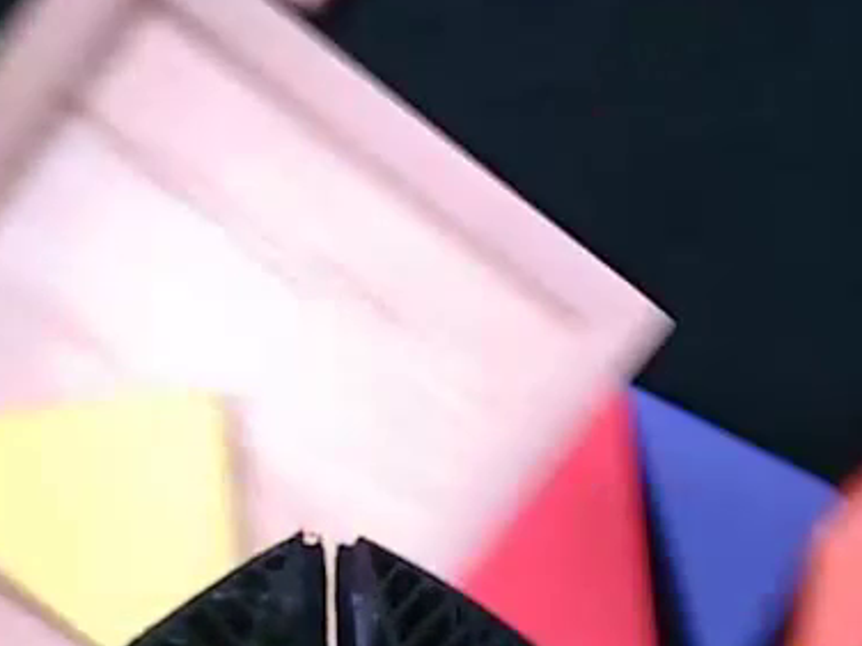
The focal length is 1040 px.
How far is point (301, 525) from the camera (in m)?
0.197
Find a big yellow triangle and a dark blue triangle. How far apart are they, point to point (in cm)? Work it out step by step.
Big yellow triangle: at (65, 500), depth: about 19.3 cm
Dark blue triangle: at (718, 539), depth: about 20.2 cm
Gap in the image plane: about 12.4 cm
Depth gap = 20.2 - 19.3 = 0.9 cm
Total distance = sqrt(gap in the image plane^2 + depth gap^2) = sqrt(12.4^2 + 0.9^2) = 12.4 cm
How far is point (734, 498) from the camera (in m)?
0.202
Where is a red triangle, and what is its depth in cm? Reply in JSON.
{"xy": [583, 562], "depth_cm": 20.2}
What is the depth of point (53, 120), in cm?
18.5
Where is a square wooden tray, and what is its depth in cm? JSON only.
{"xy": [592, 310], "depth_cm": 19.7}
